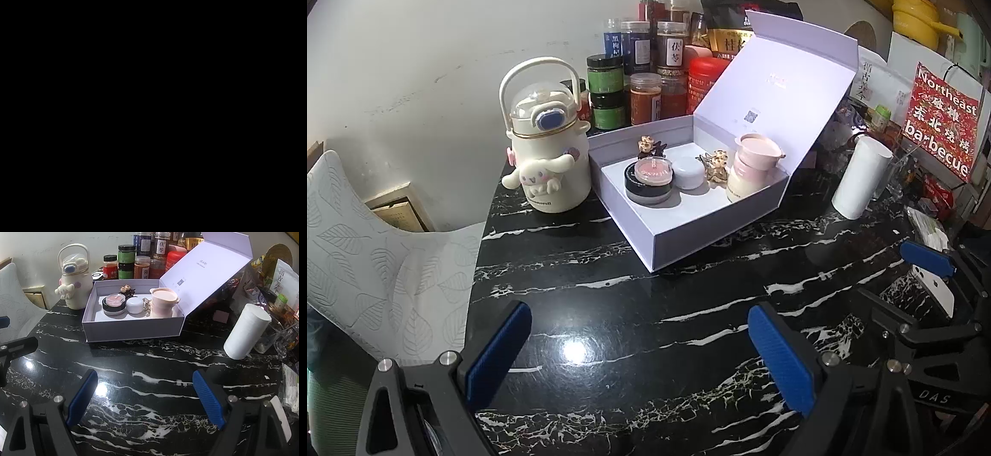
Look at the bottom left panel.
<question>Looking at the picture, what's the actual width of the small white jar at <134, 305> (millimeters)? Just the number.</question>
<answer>51</answer>
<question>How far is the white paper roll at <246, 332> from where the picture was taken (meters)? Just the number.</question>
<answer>0.235</answer>
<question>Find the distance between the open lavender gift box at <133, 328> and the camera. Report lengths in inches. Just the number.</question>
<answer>11.5</answer>
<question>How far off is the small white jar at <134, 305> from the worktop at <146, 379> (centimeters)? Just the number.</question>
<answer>19.9</answer>
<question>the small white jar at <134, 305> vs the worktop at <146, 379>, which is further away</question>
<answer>small white jar</answer>
